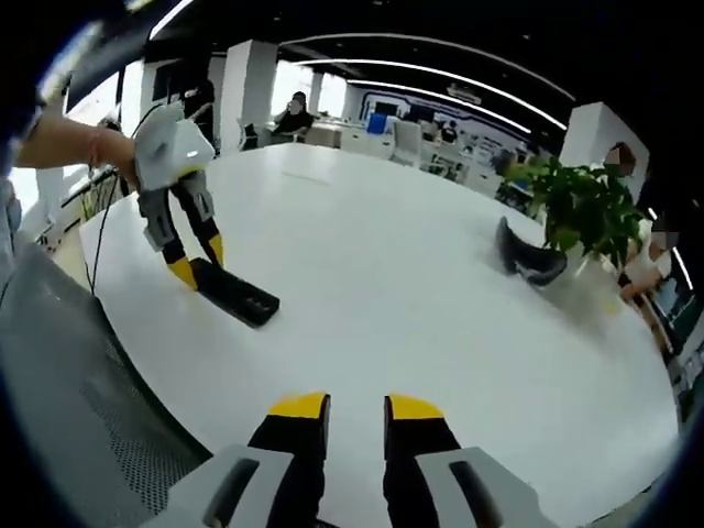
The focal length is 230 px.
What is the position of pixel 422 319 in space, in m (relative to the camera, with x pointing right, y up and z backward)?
(0.082, -0.045, -0.261)

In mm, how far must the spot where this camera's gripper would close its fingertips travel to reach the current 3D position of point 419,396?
91

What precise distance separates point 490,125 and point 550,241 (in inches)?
203.33

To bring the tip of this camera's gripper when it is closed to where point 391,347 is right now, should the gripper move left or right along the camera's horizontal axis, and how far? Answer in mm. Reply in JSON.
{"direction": "right", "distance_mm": 27}

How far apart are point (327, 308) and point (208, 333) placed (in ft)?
0.435

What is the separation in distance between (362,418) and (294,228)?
0.311m

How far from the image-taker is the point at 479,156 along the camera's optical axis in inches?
94.25

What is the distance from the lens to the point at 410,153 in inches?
71.78

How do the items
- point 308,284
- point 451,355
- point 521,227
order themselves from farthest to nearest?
point 521,227 > point 308,284 > point 451,355

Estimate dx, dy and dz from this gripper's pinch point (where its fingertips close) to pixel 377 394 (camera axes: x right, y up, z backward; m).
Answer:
(0.011, -0.043, -0.056)

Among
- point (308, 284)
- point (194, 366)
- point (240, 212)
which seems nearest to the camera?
point (194, 366)

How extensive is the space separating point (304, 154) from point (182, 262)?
0.857 m

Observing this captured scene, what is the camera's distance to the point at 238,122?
2.501 metres

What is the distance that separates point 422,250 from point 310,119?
2.965 meters

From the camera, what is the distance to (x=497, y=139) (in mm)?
3529

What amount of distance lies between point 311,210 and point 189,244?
0.782ft

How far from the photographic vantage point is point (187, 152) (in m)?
0.139

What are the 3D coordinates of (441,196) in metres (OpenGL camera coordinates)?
(0.290, 0.278, -0.682)

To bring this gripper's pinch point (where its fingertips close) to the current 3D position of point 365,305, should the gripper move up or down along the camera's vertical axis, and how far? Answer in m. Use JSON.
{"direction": "up", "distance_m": 0.028}

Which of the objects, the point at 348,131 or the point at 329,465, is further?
the point at 348,131

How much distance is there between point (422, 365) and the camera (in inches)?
8.36

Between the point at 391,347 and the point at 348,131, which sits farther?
the point at 348,131

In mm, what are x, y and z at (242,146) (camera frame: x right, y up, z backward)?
(-1468, 1798, -2462)

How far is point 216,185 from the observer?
510 mm

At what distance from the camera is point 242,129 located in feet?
7.923

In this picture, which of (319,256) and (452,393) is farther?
(319,256)

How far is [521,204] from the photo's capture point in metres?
2.280
